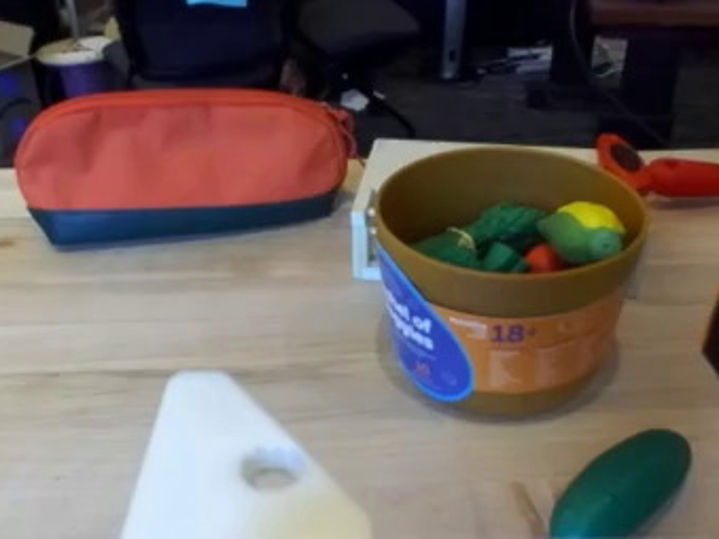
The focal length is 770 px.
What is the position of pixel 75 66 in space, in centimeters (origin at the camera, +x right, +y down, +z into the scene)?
(-101.0, -72.0, 274.3)

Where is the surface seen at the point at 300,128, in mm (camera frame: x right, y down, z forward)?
(-42, -100, 549)

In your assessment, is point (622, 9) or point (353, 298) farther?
point (622, 9)

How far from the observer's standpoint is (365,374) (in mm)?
441

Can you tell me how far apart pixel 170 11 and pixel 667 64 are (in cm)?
116.4

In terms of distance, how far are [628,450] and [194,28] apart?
1.836m

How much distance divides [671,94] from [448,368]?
1375mm

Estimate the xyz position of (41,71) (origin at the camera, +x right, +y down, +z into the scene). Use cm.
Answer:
(-117.1, -73.0, 284.1)

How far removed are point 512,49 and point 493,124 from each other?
60.3cm

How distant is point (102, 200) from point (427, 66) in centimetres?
287.3

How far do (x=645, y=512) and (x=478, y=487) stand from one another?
0.252 feet

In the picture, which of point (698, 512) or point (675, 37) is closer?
point (698, 512)

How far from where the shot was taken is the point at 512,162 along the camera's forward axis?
18.25 inches

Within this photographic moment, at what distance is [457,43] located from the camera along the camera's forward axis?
3.114 metres

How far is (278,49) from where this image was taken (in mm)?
2119

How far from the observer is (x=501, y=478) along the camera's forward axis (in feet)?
1.234

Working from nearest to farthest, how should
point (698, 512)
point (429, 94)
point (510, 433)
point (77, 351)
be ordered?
1. point (698, 512)
2. point (510, 433)
3. point (77, 351)
4. point (429, 94)

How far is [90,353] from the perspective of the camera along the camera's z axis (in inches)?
18.16

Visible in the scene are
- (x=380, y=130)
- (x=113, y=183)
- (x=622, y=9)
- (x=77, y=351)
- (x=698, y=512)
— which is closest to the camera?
(x=698, y=512)

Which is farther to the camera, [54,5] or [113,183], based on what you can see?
[54,5]

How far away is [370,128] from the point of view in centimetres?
280.5

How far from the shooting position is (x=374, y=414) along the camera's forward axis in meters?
0.415

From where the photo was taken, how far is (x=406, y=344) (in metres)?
0.410
